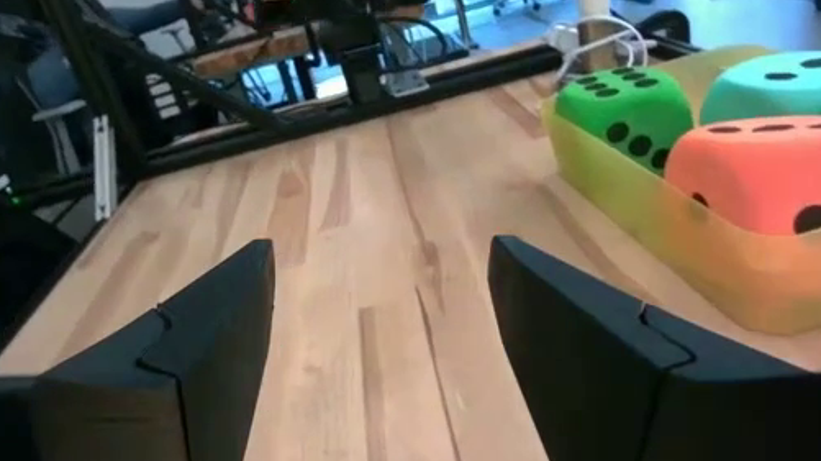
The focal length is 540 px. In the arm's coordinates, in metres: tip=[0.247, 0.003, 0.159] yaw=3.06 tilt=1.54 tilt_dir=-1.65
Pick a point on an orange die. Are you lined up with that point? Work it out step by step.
Orange die: at (771, 189)
Spot straight below the gripper: below the image
Offset right in the image ≈ 0.173 m
Offset up in the image ≈ 0.140 m
Image right, in the arm's axes = (cos(yaw), sin(yaw)) = (cos(3.06), sin(3.06)) = (-0.997, 0.082)
Image up, in the arm's axes = (-sin(yaw), cos(yaw)) = (-0.082, -0.997)
Move = offset right × image right + offset up × image up = 0.173 × (-0.997, 0.082) + 0.140 × (-0.082, -0.997) = (-0.184, -0.125) m
New position = tip + move = (0.247, 0.003) + (-0.184, -0.125) = (0.063, -0.122) m
Distance to move = √((-0.184)² + (-0.125)²) = 0.222 m
Lined up (within 0.02 m)? 0.222 ≥ 0.02, so no
